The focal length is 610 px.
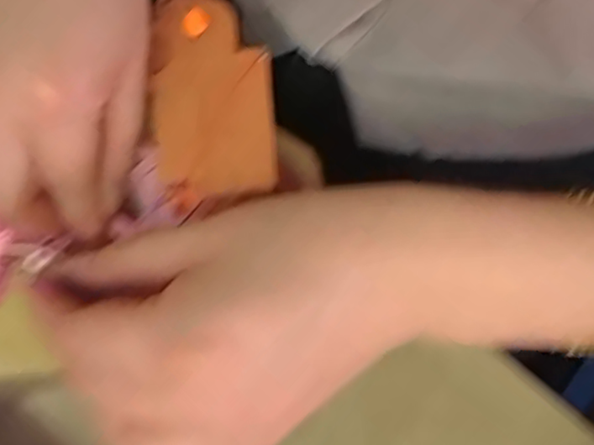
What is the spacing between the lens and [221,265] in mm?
180

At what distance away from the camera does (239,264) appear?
181mm

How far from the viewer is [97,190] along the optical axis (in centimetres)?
21.1

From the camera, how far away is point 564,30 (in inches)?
9.00

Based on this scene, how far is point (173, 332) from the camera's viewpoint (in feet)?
0.539

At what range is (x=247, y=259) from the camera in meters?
0.183

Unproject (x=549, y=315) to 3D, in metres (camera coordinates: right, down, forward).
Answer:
(0.072, 0.027, 0.208)

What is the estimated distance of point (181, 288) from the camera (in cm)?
17.3

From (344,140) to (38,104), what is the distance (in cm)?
21.4

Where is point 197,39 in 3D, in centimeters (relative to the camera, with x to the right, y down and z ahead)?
(-4.0, -7.3, 23.7)

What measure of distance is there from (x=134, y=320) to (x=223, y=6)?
5.59 inches

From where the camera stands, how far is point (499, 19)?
9.26 inches

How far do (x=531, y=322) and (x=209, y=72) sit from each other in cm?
13.5

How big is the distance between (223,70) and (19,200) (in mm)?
91

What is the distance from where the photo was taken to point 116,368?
0.167 m

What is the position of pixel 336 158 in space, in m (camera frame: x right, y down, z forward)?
(0.020, -0.038, 0.364)
